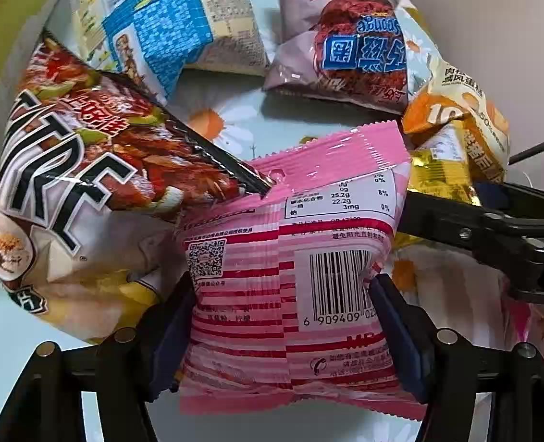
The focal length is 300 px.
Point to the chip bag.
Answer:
[67,206]

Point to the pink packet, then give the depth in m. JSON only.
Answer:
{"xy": [288, 283], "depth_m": 0.093}

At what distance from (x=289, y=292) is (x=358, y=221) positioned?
1.27 inches

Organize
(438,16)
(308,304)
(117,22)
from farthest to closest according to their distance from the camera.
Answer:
1. (438,16)
2. (117,22)
3. (308,304)

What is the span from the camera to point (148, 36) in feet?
0.378

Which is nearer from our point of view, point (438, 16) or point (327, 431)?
point (327, 431)

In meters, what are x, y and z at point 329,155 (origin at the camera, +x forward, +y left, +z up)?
(0.109, -0.022, 0.025)

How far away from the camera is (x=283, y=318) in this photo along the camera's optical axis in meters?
0.091

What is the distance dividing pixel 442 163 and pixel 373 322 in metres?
0.106

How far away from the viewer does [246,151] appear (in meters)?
0.168

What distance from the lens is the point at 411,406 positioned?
0.081m

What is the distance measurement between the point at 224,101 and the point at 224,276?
4.73 inches

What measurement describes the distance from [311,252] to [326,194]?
0.022 meters

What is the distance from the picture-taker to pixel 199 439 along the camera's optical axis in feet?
0.393

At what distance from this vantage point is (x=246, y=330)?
0.308 feet

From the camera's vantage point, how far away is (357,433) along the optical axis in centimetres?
13.7

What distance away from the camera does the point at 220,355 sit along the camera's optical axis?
0.096 meters

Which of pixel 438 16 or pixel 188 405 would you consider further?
pixel 438 16

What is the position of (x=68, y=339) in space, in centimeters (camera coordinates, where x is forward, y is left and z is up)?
(11.7, 10.5, -6.2)
